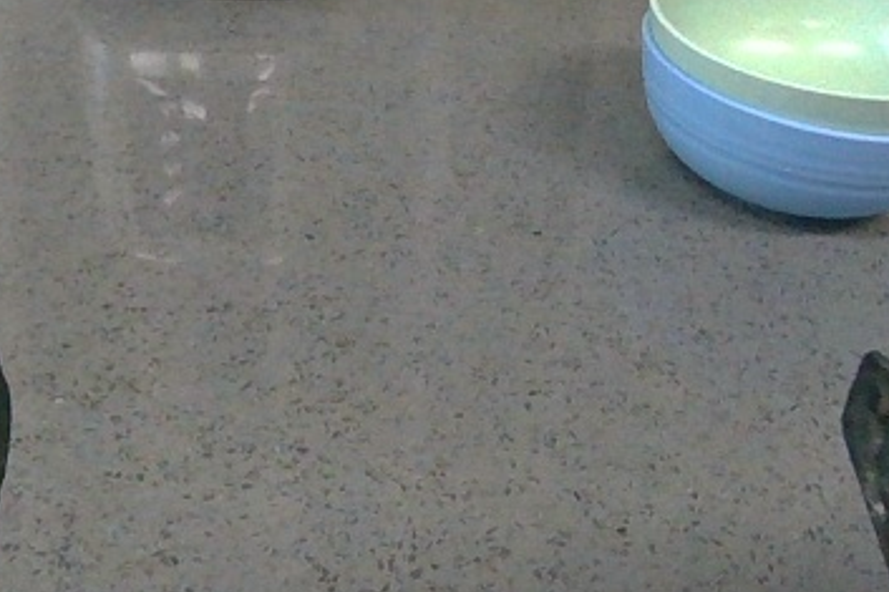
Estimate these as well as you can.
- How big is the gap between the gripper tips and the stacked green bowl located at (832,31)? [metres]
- Approximately 0.412 m.
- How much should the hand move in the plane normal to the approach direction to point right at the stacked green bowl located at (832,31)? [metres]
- Right: 0.216 m, down: 0.096 m.
